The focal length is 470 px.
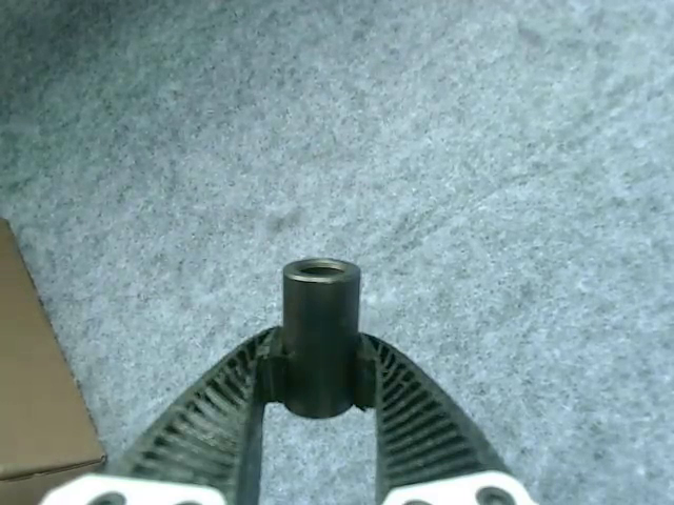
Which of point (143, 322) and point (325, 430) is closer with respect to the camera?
point (325, 430)

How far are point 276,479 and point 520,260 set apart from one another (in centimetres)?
12.1

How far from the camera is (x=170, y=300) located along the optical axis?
21.2cm

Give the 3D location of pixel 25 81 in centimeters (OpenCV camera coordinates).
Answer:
(-19.4, -10.3, 28.4)

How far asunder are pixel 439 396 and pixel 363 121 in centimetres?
13.9

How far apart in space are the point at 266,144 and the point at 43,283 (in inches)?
5.28

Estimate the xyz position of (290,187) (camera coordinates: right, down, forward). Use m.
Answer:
(-0.026, -0.029, 0.208)

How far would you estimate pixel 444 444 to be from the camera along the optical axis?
0.279 ft

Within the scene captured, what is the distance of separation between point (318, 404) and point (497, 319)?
8.5 cm

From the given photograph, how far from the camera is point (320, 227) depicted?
199mm

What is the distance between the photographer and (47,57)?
0.930 ft

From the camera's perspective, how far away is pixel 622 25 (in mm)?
182

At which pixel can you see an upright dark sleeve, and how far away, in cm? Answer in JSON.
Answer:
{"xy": [321, 327], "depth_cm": 10.4}

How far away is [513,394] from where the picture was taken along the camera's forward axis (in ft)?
0.53

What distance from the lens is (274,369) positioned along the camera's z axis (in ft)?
0.36

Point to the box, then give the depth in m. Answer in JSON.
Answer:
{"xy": [33, 399], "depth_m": 0.192}

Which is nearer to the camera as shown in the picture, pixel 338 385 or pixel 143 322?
pixel 338 385

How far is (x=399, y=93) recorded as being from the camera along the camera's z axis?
20.4cm

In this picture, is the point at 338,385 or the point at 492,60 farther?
the point at 492,60
